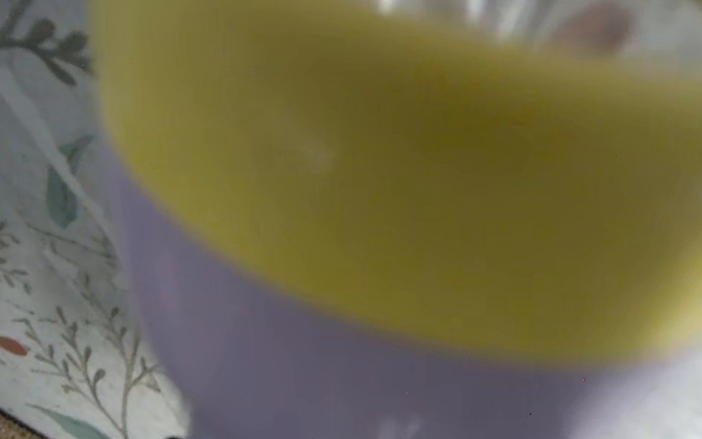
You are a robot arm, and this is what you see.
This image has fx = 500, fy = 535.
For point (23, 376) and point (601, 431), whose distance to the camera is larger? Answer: point (23, 376)
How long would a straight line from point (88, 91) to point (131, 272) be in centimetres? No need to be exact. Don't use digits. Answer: three centimetres
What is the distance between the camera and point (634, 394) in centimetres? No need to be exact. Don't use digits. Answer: eight centimetres
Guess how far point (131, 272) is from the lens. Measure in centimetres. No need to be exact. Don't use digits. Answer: nine centimetres
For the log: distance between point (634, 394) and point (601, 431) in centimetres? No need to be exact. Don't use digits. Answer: one centimetre
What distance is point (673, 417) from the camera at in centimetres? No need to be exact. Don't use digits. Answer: eight centimetres
